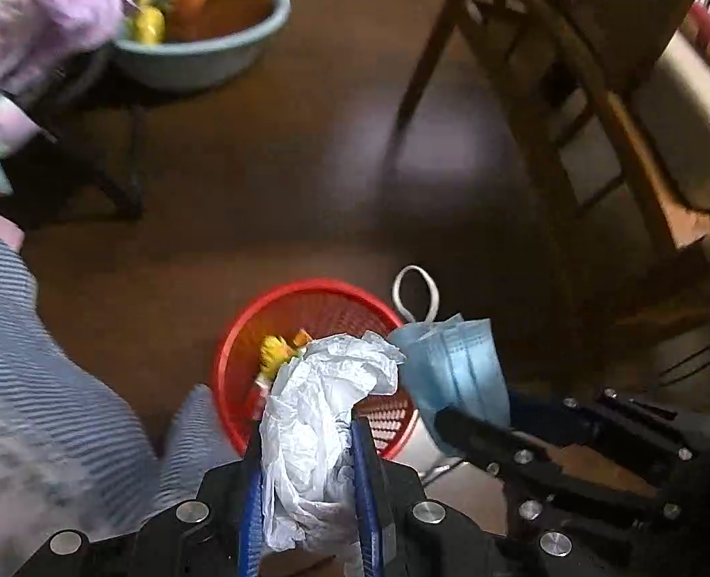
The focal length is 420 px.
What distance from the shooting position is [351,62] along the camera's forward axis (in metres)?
0.821

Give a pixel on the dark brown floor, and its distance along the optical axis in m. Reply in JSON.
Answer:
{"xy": [257, 178], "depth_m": 0.667}

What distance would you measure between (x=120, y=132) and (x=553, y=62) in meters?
0.705

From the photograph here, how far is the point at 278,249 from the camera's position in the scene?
631mm

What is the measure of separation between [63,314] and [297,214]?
0.403m

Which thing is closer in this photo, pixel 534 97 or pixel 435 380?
pixel 435 380

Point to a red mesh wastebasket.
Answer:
(312, 307)

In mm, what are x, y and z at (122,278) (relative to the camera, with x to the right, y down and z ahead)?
(-348, -21, 561)

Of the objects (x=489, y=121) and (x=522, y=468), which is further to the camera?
(x=489, y=121)

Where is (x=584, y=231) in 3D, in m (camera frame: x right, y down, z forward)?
(0.234, -0.062, 0.377)

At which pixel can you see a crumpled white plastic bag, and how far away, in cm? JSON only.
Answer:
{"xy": [322, 429], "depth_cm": 11.2}

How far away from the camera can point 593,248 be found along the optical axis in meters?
0.367

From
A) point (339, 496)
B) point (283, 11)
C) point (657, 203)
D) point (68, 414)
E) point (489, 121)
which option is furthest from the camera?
point (489, 121)

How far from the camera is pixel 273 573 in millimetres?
459

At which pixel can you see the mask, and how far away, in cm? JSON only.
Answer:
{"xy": [454, 362], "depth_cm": 18.1}

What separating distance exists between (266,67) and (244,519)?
875 mm

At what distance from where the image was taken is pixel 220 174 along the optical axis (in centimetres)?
65.6

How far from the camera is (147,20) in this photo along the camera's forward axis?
564mm

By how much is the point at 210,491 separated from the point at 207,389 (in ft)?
1.083

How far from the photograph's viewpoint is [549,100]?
414 mm

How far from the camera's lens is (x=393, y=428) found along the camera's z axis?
0.417 metres
